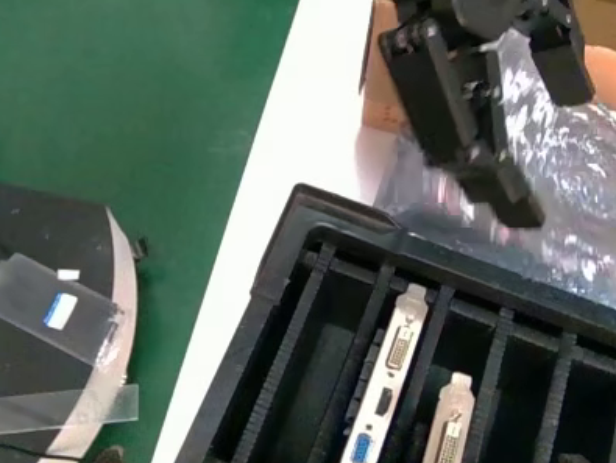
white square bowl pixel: white square bowl not found
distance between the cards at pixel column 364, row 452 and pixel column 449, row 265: 5 inches
